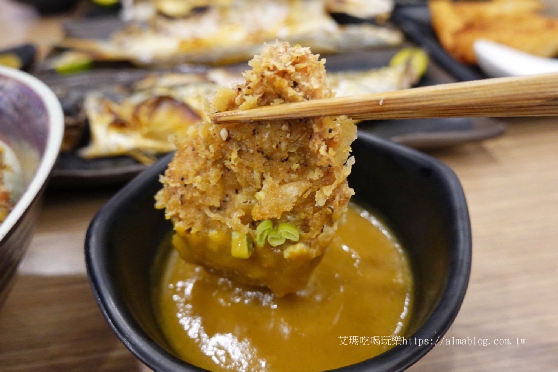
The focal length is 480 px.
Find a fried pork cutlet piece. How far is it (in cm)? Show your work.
Location: (262, 178)
Edge pixels: (229, 277), (303, 49)
Span in pixels = sqrt((303 - 229)^2 + (277 - 49)^2) = 240 px
Physical span ≈ 6.6 cm
Distance from the camera = focal length * physical span / span in pixels = 480 * 6.6 / 240 = 13.2 cm
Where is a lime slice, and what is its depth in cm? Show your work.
Location: (72, 63)
Edge pixels: (52, 66), (92, 60)
Span in pixels = sqrt((92 - 52)^2 + (66 - 60)^2) = 40 px
Physical span ≈ 2.6 cm
Distance from the camera = focal length * physical span / span in pixels = 480 * 2.6 / 40 = 31.2 cm
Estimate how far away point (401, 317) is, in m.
0.15
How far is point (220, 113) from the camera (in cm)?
12.5
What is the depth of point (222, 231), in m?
0.14
